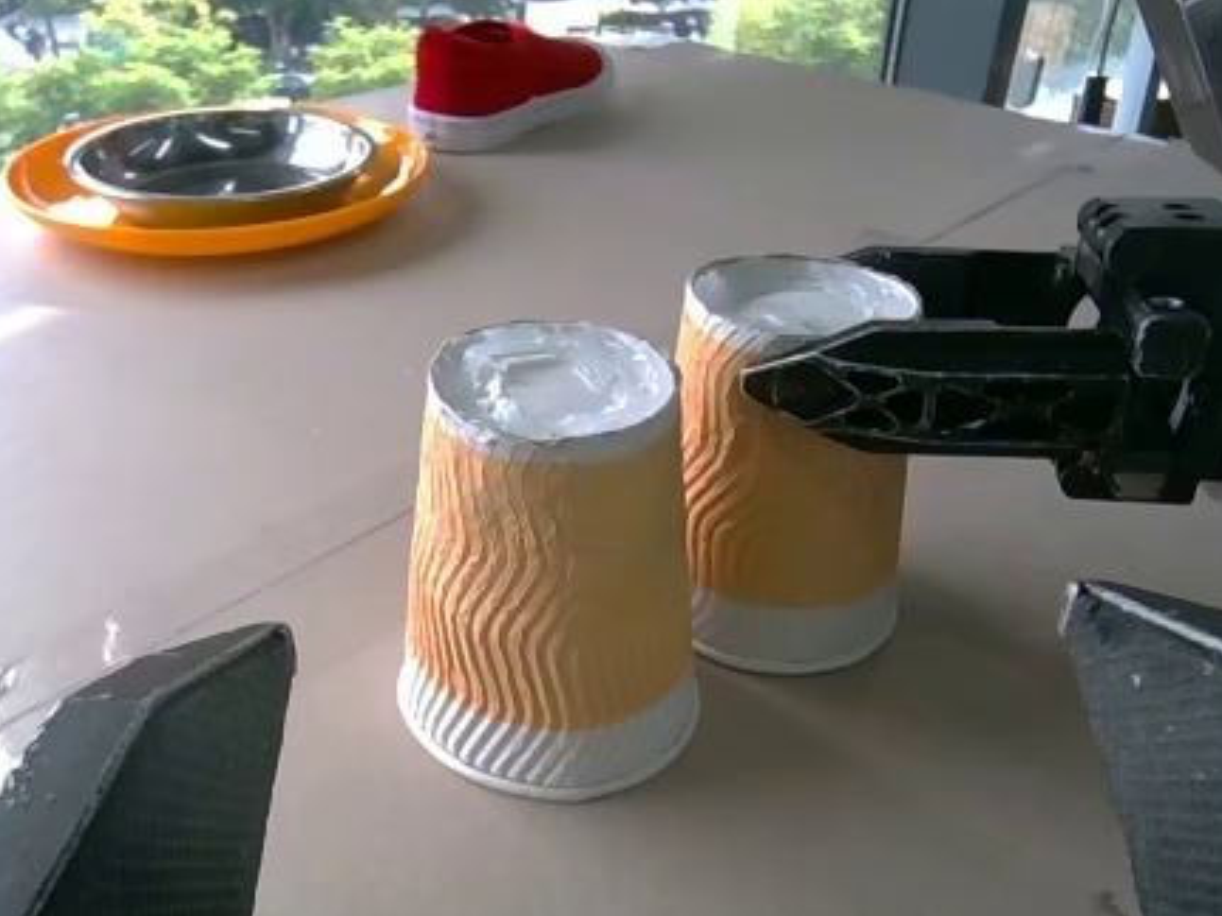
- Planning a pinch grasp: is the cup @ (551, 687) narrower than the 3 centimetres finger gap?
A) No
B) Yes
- A
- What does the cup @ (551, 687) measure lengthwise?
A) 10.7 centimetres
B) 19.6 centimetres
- A
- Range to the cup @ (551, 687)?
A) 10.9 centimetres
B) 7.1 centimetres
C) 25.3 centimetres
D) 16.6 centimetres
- C
